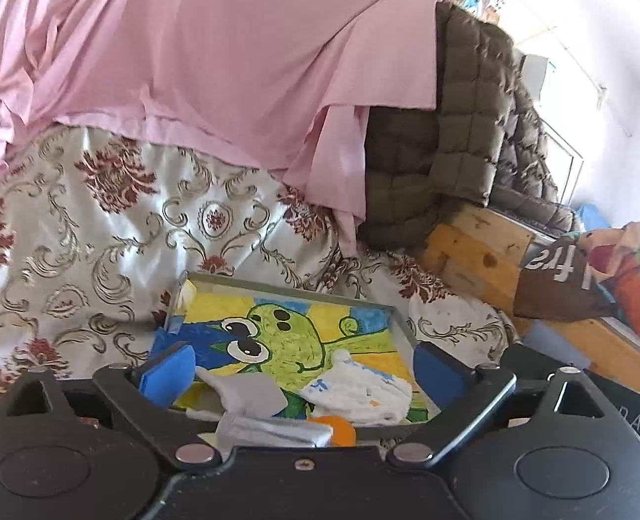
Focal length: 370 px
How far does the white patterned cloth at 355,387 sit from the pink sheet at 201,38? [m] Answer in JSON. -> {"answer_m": 0.890}
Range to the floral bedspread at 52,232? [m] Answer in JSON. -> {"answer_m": 0.429}
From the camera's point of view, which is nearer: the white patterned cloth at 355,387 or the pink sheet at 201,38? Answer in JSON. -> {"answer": "white patterned cloth"}
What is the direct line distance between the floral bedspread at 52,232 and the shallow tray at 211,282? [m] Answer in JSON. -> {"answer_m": 0.255}
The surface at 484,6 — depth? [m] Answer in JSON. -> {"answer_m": 1.144}
